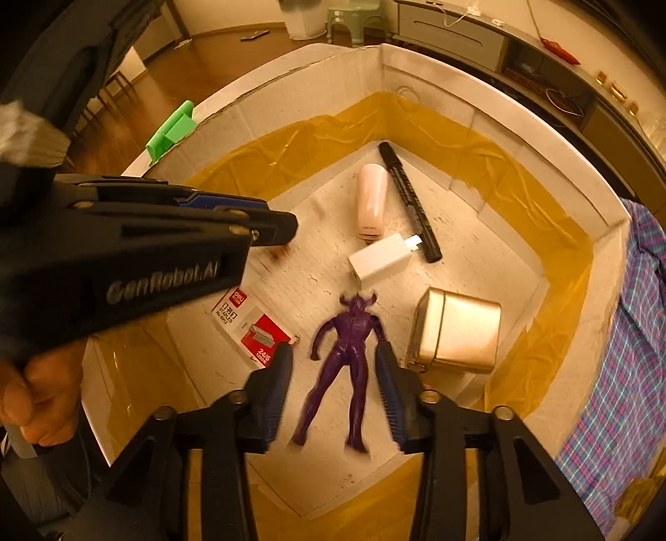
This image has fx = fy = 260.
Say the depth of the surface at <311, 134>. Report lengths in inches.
7 inches
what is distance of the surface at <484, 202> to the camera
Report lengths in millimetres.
188 millimetres
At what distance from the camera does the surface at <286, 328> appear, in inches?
7 inches
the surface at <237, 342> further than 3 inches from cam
yes
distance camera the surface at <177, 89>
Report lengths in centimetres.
141 centimetres
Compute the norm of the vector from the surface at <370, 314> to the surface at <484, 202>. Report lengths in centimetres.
14 centimetres
